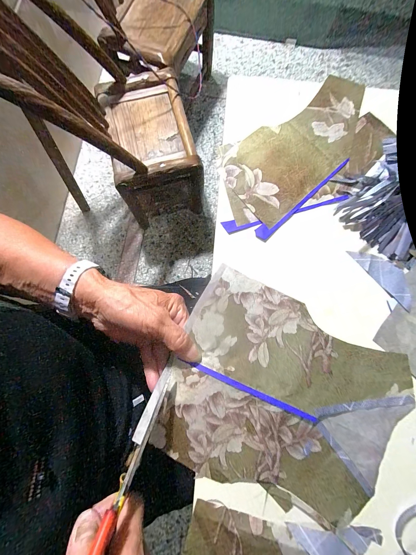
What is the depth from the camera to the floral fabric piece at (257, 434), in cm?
24.2
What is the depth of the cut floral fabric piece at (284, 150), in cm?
28.8
